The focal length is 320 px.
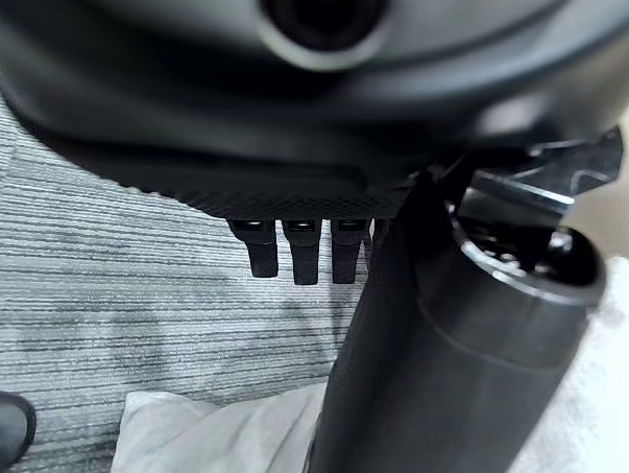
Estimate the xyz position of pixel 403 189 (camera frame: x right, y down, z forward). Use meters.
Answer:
(0.022, -0.011, 0.076)

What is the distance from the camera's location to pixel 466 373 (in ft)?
0.187

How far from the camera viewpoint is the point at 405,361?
63mm

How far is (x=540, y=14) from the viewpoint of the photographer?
0.041 metres

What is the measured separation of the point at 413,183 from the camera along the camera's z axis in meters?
0.071

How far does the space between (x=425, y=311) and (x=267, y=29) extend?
0.053 m

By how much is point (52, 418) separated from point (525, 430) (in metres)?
0.491

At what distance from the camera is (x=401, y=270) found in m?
0.064

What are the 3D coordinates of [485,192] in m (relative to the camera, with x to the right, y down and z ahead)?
(0.033, -0.008, 0.059)

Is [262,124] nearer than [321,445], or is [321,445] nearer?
[262,124]

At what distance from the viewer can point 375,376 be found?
0.069 metres

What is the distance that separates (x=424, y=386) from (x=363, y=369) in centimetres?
1.5

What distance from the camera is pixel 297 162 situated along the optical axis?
63 mm

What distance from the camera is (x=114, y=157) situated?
0.064m

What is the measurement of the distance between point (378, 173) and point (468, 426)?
0.055 m

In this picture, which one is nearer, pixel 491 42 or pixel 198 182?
pixel 491 42

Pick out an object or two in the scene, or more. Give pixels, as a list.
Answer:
- cushion [206, 445]
